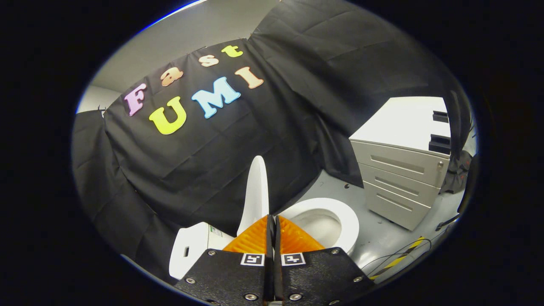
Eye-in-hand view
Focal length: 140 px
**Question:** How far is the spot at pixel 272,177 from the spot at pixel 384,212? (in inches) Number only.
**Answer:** 33.8

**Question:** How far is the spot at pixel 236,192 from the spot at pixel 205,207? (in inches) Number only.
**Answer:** 11.0

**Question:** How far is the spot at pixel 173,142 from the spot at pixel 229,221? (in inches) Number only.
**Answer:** 32.5

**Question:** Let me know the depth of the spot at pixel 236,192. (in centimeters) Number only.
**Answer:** 99.8

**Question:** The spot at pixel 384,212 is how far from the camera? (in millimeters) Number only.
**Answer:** 492

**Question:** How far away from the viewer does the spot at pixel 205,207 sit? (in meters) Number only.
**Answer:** 0.882

